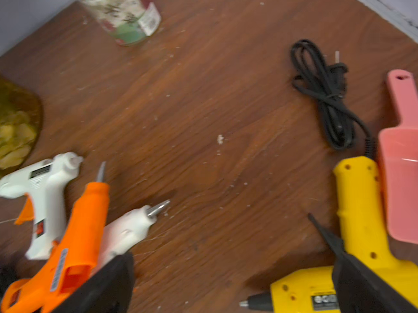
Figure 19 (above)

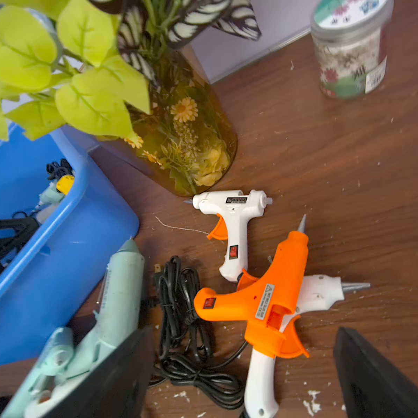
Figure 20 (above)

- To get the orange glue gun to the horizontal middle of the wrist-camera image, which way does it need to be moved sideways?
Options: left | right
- left
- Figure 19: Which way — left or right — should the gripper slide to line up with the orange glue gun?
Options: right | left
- left
